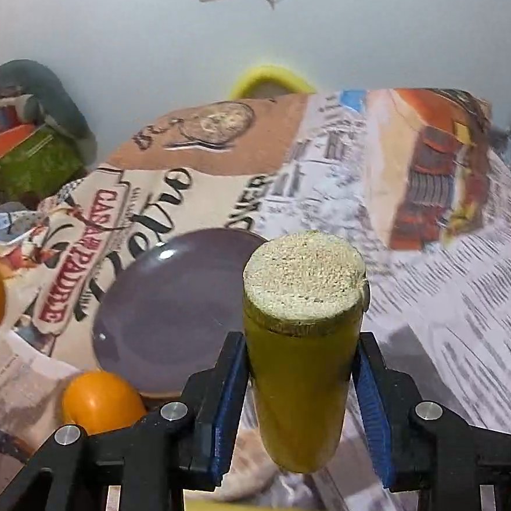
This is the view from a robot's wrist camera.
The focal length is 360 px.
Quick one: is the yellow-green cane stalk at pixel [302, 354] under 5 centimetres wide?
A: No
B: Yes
B
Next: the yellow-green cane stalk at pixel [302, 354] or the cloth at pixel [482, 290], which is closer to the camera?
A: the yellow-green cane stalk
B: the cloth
A
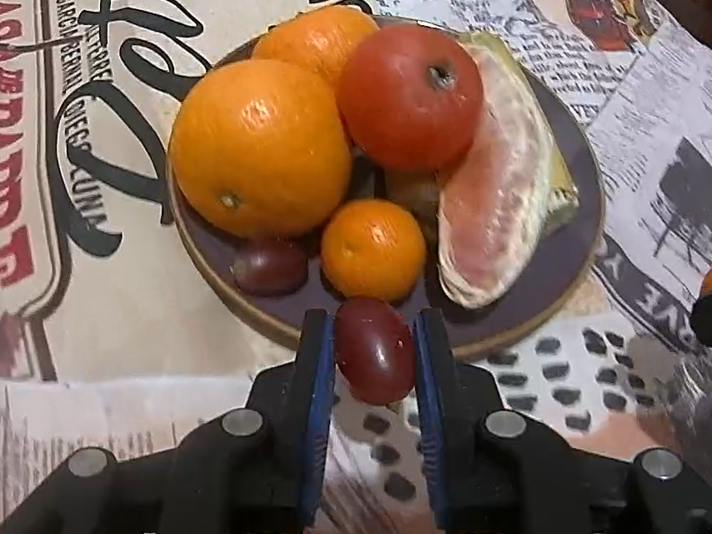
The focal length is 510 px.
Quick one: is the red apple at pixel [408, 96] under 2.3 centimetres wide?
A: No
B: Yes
A
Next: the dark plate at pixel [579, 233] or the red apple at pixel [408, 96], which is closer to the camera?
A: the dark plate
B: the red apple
B
